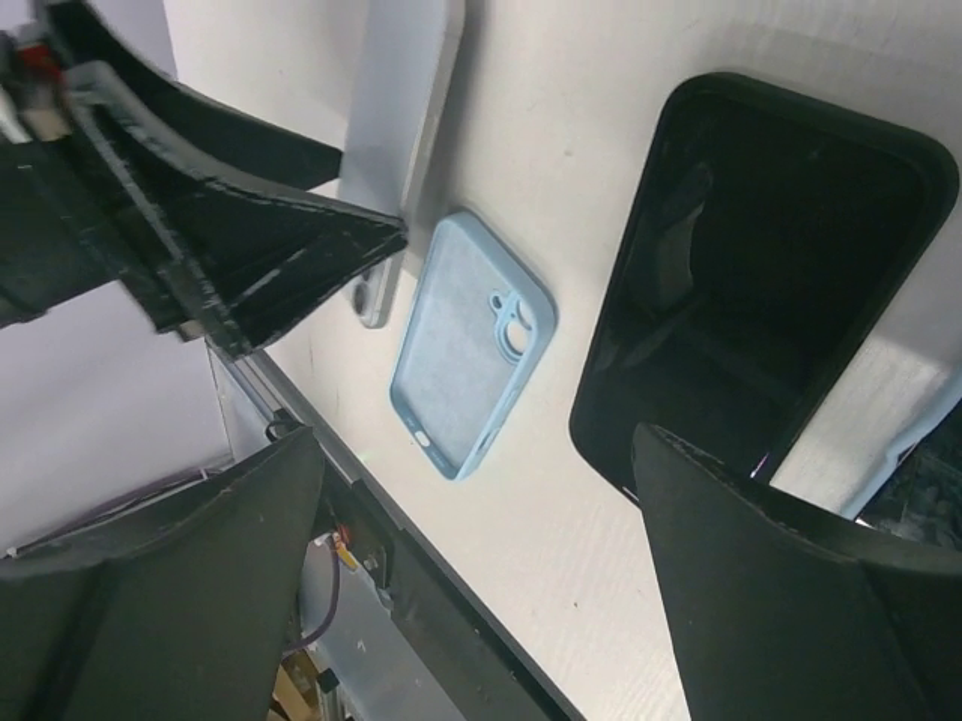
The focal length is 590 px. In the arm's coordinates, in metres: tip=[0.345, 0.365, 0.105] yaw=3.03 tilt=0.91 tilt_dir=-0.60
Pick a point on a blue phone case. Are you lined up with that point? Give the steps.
Blue phone case: pixel (478, 331)
Spot straight below the gripper: (661, 342)
Gap right in the picture ≈ -0.105 m
Gap up in the picture ≈ -0.035 m
Picture right, in the arm's axes = (cos(yaw), sin(yaw)) = (cos(3.03), sin(3.03)) = (-0.994, 0.111)
Picture up, in the arm's axes = (-sin(yaw), cos(yaw)) = (-0.111, -0.994)
Move = gap right × picture right + gap up × picture up = -0.105 × (-0.994, 0.111) + (-0.035) × (-0.111, -0.994) = (0.108, 0.023) m
Target = tip + move = (0.345, 0.365) + (0.108, 0.023) = (0.453, 0.388) m
Distance to move = √(0.108² + 0.023²) = 0.110 m
Lined up (within 0.02 m)? 0.110 ≥ 0.02, so no
